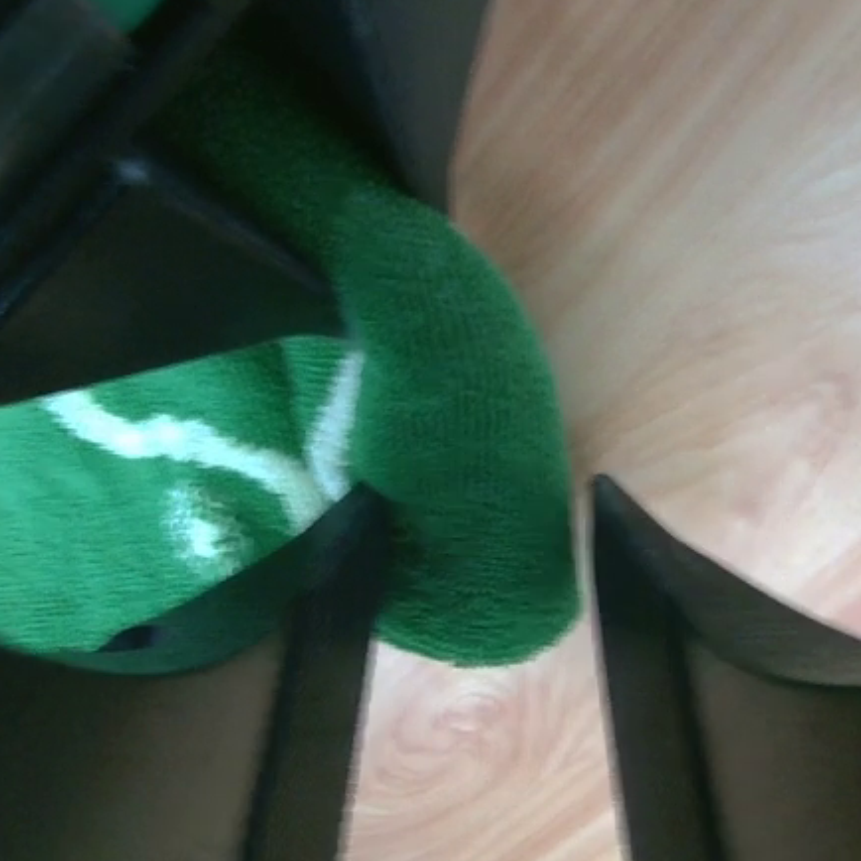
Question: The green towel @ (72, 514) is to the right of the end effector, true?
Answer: no

